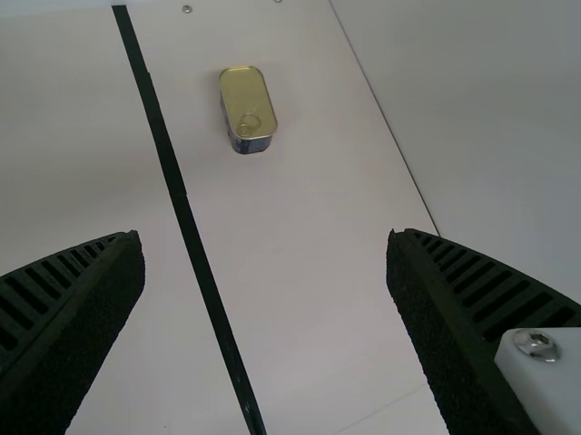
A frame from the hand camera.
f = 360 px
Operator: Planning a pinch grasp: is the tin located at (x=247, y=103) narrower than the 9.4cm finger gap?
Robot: yes
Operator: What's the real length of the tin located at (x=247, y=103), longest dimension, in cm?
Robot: 10.8
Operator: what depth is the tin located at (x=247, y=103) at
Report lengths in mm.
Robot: 430
